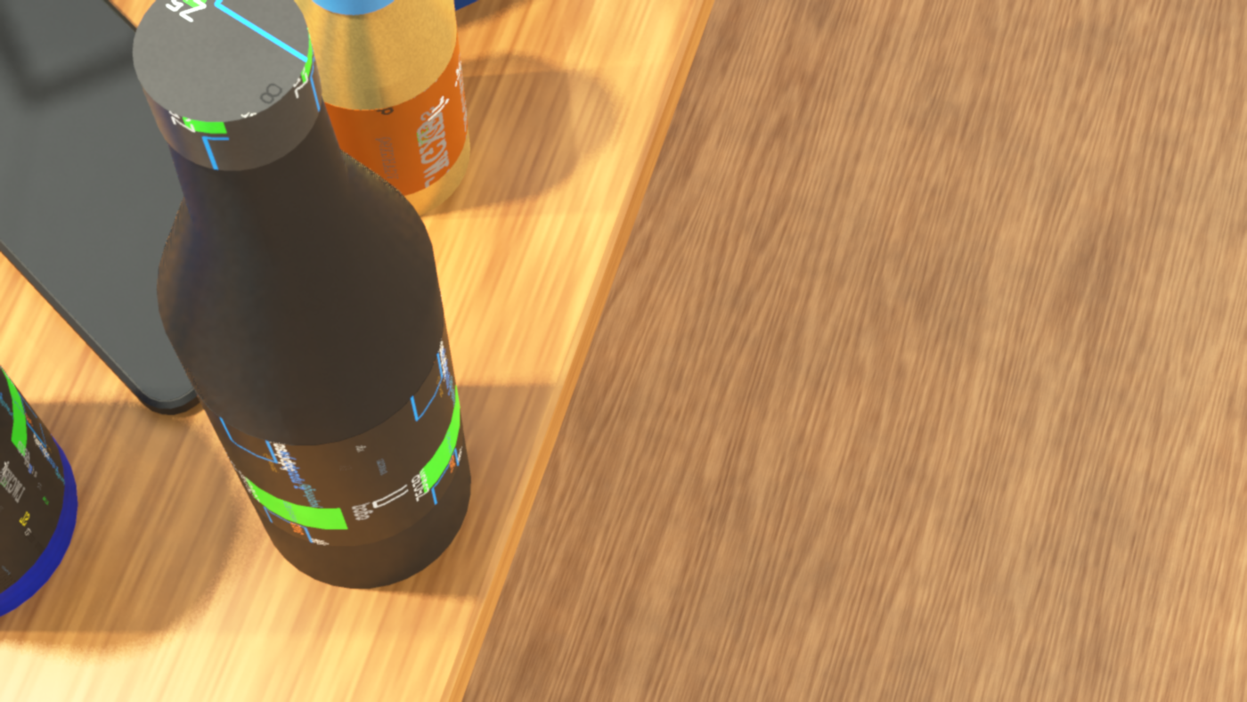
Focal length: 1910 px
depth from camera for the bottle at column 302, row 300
around 37.8 cm

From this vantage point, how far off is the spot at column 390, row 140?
around 52.7 cm

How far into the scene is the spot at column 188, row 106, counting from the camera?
around 32.1 cm

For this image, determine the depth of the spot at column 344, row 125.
around 51.9 cm

